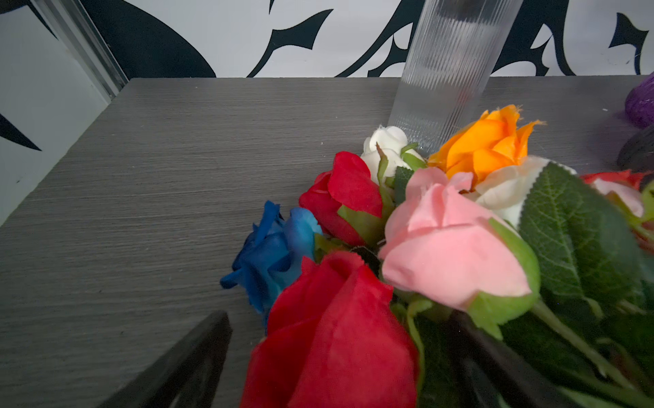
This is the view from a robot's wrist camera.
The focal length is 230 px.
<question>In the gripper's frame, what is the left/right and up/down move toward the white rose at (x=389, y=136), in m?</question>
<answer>right 0.046 m, up 0.044 m</answer>
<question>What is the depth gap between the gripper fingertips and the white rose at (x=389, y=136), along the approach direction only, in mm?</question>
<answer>roughly 125 mm</answer>
